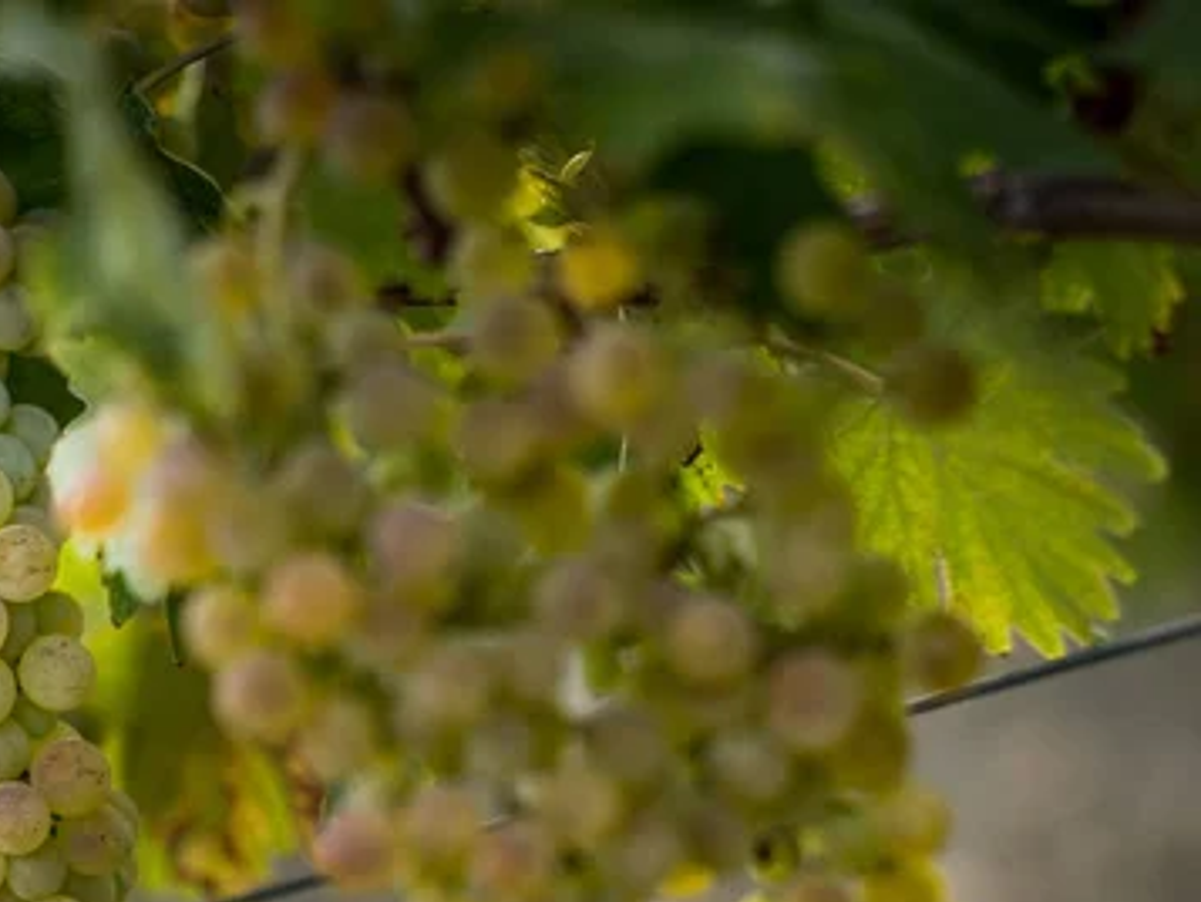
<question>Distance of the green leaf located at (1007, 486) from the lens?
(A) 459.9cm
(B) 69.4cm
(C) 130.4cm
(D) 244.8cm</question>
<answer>(B) 69.4cm</answer>
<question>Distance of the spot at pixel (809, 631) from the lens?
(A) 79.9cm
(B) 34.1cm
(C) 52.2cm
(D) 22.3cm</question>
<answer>(C) 52.2cm</answer>
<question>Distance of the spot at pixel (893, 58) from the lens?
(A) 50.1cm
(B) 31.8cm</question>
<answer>(A) 50.1cm</answer>
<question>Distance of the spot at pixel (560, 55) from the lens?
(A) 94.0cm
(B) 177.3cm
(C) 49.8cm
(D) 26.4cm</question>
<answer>(C) 49.8cm</answer>
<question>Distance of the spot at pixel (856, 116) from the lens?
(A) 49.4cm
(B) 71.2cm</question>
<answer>(A) 49.4cm</answer>
